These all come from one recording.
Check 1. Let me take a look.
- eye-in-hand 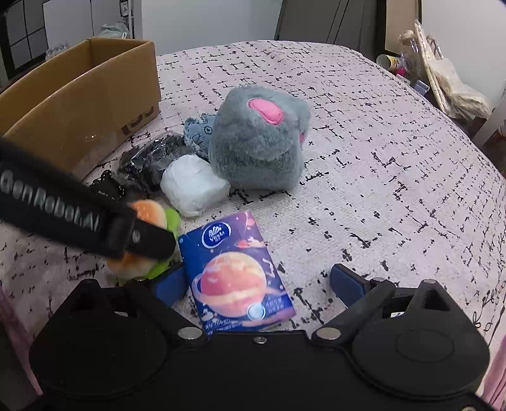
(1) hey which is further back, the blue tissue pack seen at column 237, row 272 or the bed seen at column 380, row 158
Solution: the bed
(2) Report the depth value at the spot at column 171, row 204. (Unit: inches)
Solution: around 6.6 in
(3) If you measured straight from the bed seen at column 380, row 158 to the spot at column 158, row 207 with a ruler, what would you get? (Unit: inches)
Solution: around 9.3 in
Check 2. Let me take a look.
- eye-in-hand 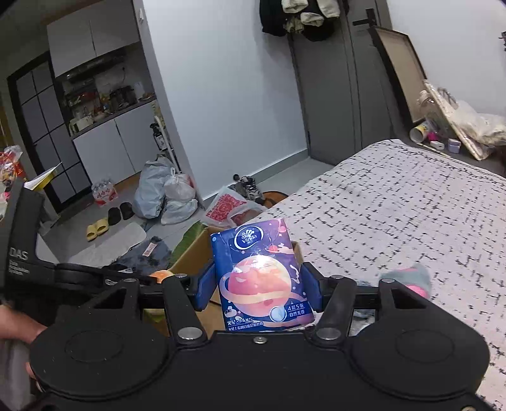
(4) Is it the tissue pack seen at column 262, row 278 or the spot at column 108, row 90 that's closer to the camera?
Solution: the tissue pack seen at column 262, row 278
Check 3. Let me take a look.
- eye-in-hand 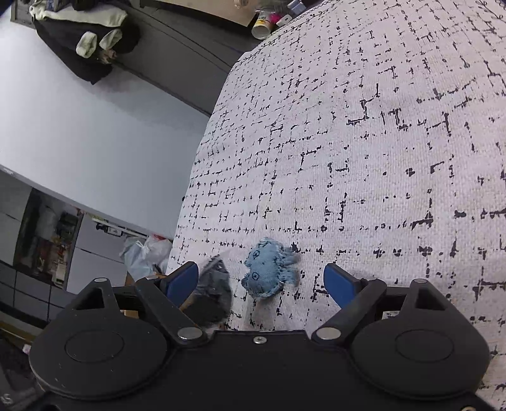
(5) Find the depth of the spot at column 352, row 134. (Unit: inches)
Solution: around 8.2 in
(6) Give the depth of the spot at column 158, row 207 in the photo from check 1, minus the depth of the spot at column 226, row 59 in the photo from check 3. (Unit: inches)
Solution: -38.2 in
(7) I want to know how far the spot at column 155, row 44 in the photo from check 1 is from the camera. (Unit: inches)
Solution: around 38.7 in
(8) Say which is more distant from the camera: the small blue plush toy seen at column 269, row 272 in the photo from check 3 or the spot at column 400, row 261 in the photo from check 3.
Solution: the small blue plush toy seen at column 269, row 272 in the photo from check 3
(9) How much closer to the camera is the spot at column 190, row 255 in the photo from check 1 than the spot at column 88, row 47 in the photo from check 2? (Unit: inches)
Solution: 52.1 in
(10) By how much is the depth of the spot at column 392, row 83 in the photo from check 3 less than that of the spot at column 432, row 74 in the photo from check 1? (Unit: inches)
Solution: 12.6 in
